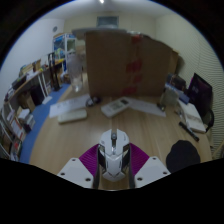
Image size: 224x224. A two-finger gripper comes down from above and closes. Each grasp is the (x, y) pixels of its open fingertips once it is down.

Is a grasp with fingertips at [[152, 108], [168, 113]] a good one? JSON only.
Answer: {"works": false, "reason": "slips"}

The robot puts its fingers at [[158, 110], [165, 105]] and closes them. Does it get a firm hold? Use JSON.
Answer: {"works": true}

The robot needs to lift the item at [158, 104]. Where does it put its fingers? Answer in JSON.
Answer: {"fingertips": [[154, 103], [167, 110]]}

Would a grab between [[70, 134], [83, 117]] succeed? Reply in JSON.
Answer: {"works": false, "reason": "finger_hits_object"}

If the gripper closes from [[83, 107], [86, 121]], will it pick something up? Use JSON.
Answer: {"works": false, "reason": "off_balance"}

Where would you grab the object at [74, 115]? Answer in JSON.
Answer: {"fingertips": [[71, 111], [73, 124]]}

